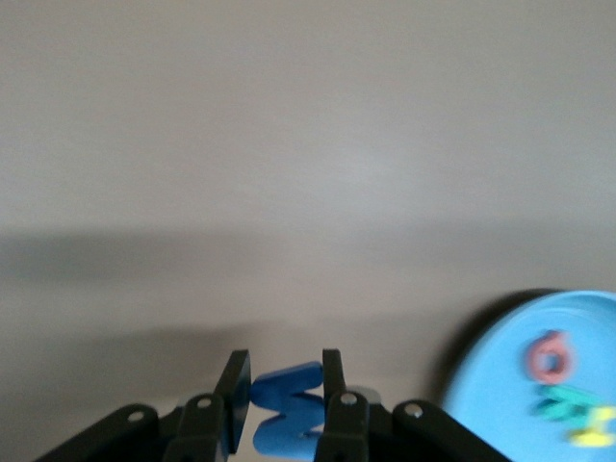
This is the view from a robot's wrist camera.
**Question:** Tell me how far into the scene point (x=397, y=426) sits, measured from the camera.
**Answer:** Depth: 4.2 in.

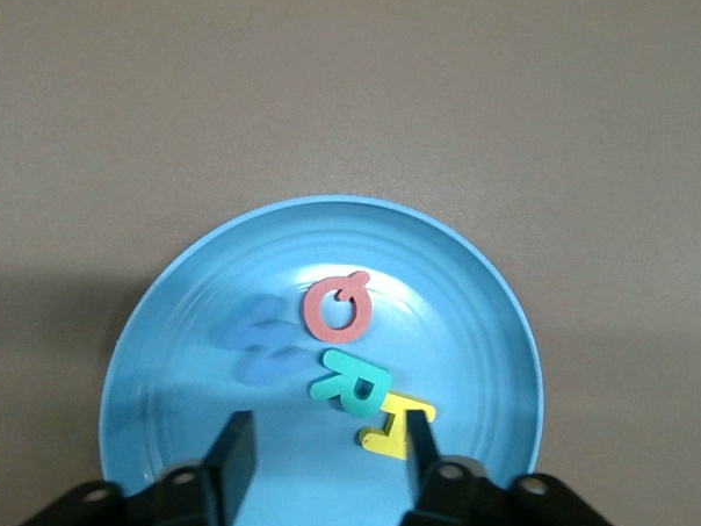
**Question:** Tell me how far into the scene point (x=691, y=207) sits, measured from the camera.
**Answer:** Depth: 10.0 in.

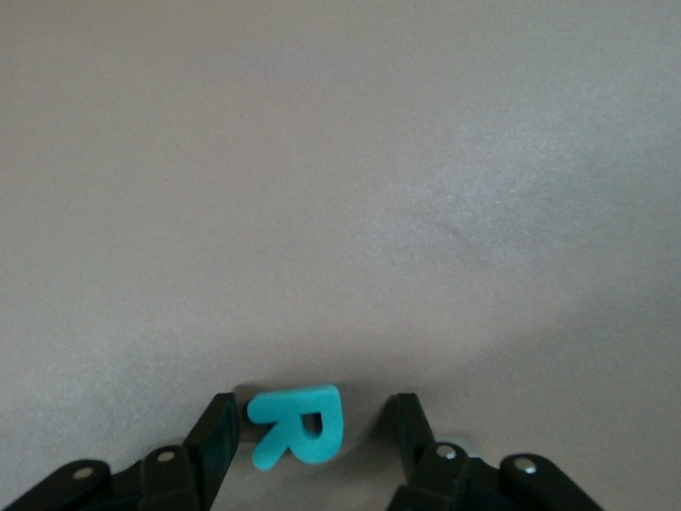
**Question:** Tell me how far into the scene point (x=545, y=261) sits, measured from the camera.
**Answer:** Depth: 6.1 in.

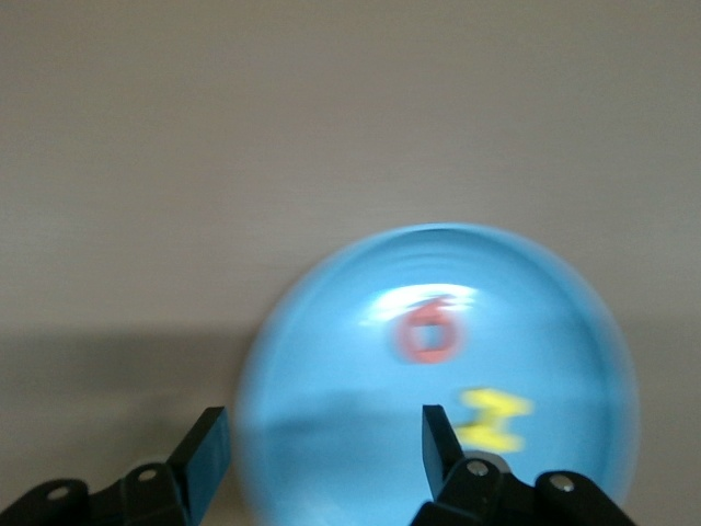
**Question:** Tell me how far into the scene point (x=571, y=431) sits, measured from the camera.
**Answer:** Depth: 9.1 in.

